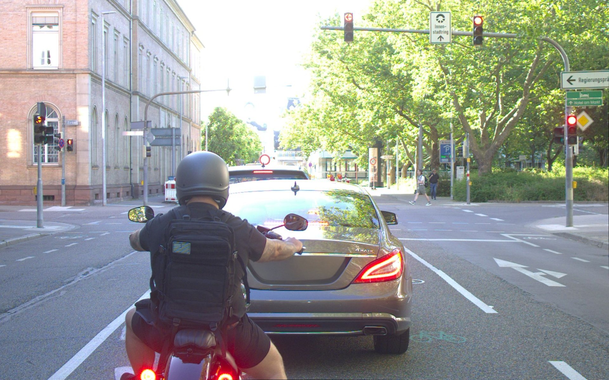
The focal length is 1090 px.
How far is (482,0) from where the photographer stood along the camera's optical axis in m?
51.7

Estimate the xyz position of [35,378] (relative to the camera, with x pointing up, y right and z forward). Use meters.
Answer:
(-1.44, -2.01, 8.18)

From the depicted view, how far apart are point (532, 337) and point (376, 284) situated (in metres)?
2.79

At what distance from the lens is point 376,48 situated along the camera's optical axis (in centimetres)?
7021

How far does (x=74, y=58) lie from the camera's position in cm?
4832

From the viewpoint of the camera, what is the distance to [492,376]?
26.9 ft

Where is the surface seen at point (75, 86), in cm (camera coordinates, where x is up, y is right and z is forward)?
(442, -1012, 4834)

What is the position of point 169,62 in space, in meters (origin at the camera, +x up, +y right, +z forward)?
(8.06, -8.70, 71.30)

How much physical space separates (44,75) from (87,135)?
10.7ft

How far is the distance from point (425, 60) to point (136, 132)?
1634 cm

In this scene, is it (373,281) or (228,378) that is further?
(373,281)

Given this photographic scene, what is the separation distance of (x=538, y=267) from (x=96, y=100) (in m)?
33.7

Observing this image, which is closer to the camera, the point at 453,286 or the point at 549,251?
the point at 453,286

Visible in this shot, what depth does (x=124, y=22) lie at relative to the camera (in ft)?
182

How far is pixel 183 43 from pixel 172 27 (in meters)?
6.67

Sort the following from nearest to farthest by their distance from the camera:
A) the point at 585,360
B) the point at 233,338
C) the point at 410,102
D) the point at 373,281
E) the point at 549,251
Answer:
the point at 233,338 < the point at 373,281 < the point at 585,360 < the point at 549,251 < the point at 410,102

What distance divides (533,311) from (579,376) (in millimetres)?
3757

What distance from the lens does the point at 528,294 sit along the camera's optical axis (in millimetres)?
13721

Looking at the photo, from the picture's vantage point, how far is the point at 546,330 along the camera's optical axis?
416 inches

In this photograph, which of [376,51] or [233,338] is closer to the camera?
[233,338]

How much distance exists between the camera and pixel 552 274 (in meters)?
16.6

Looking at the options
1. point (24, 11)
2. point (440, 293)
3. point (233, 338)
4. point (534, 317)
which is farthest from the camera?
point (24, 11)

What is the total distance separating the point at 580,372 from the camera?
841 centimetres
